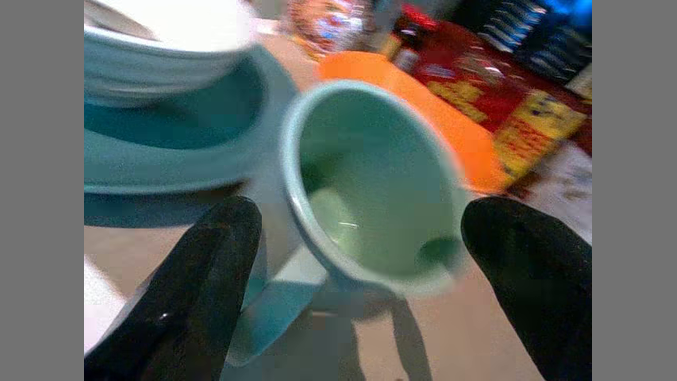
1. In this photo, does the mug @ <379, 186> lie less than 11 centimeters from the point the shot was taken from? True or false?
false
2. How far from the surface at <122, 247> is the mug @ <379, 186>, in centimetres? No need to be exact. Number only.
12
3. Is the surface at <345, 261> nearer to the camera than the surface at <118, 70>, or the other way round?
surface at <345, 261>
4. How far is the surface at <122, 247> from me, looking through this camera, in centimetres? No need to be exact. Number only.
14
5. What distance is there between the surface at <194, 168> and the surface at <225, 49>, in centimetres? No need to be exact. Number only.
6
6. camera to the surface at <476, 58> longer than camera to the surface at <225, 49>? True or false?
true
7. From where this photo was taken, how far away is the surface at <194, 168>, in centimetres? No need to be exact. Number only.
17
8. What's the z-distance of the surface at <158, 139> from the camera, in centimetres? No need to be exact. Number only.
18
